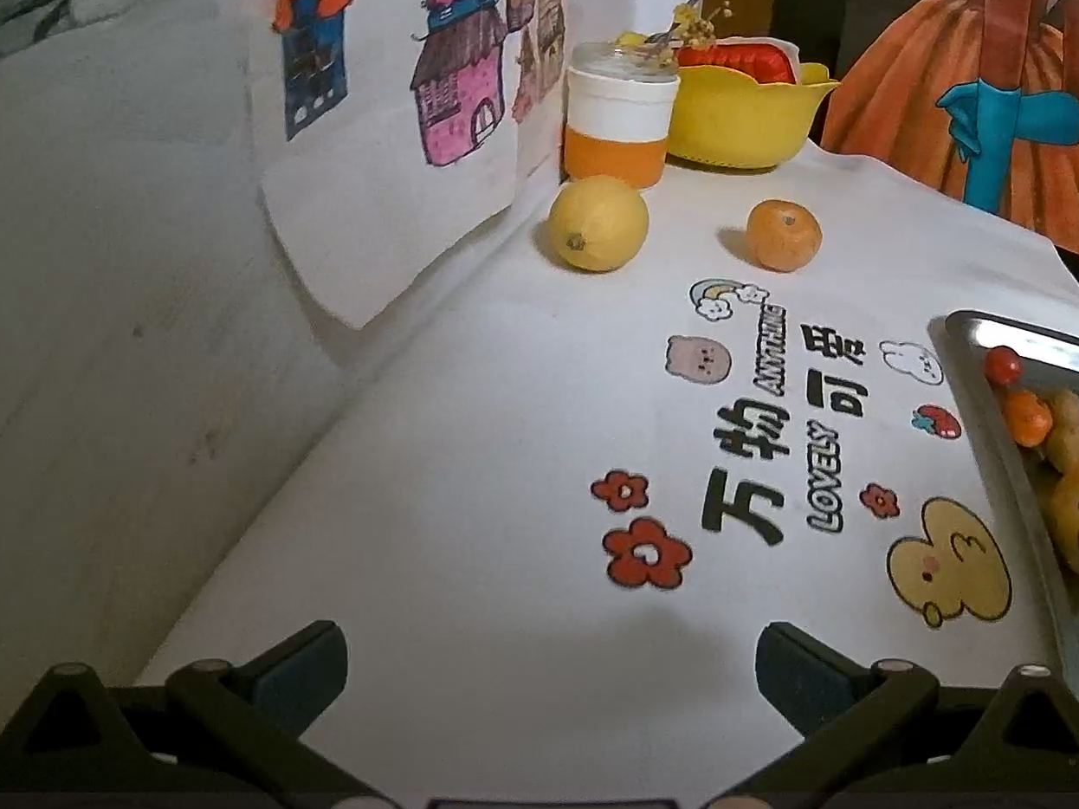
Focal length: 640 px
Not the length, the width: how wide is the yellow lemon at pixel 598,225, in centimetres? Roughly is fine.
6 cm.
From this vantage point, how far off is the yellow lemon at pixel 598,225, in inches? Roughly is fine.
13 in.
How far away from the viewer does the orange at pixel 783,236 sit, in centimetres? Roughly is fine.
35 cm.
